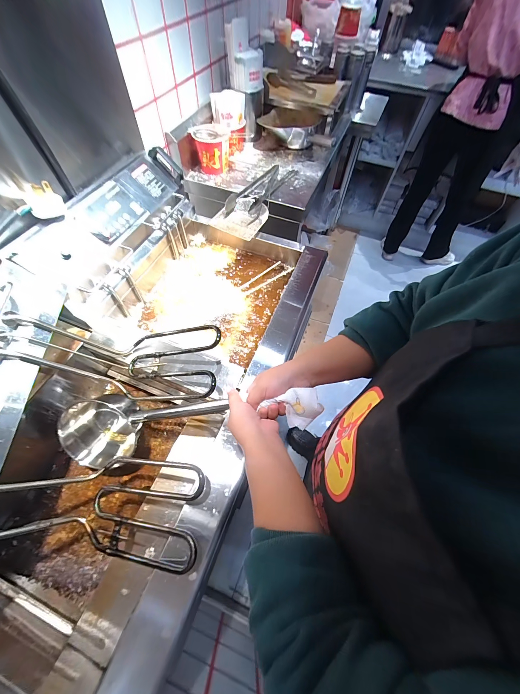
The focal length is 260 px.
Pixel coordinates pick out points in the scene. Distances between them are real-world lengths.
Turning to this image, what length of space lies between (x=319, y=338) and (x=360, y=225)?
1.106 meters

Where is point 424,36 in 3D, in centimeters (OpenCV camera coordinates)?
(94.2, -177.1, 147.4)

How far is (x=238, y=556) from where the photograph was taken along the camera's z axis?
1.061 metres

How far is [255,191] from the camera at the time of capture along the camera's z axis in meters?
0.905

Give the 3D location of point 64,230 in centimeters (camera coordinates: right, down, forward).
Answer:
(-41.6, -24.8, 54.8)

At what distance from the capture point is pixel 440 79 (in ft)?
4.516

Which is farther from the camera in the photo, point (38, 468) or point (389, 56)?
point (389, 56)

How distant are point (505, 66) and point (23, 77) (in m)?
1.657

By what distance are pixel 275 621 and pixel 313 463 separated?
0.634 feet

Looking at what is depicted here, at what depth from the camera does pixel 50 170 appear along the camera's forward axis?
0.552m

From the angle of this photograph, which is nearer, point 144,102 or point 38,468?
point 38,468

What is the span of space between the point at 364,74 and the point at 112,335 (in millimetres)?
1625

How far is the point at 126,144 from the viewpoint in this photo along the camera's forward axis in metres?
0.734

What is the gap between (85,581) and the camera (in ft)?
1.703

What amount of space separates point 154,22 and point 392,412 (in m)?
1.141

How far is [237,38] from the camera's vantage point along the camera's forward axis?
33.21 inches

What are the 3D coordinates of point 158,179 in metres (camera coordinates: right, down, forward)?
(-0.283, -0.467, 0.717)

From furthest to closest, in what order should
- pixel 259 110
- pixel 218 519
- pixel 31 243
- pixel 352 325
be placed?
1. pixel 259 110
2. pixel 31 243
3. pixel 218 519
4. pixel 352 325

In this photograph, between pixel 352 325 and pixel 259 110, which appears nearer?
pixel 352 325

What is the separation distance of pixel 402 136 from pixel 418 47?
1.352 ft

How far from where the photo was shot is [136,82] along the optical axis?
2.349 feet

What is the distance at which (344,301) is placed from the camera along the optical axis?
67.04 inches

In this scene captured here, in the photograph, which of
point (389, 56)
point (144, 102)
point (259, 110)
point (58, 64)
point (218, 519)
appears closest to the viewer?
point (218, 519)
